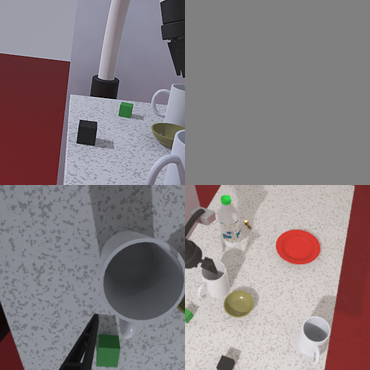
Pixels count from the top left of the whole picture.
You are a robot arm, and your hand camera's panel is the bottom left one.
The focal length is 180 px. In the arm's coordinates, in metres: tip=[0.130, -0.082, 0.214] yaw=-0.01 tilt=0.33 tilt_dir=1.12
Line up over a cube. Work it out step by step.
Cube: pixel (107, 351)
Going straight down, the gripper lands at: (124, 272)
Offset right in the picture ≈ -0.024 m
Offset up in the picture ≈ -0.097 m
Picture right, in the arm's axes = (cos(yaw), sin(yaw)) = (cos(-0.01), sin(-0.01)) = (1.000, -0.010)
Picture up, in the arm's axes = (-sin(yaw), cos(yaw)) = (0.010, 1.000)
Move = offset right × picture right + offset up × picture up = -0.024 × (1.000, -0.010) + (-0.097) × (0.010, 1.000) = (-0.025, -0.097) m
Target = tip + move = (0.130, -0.082) + (-0.025, -0.097) = (0.105, -0.179) m
Length of the move = √((-0.025)² + (-0.097)²) = 0.100 m
Lined up to begin with (within 0.02 m)? 0.100 ≥ 0.02, so no
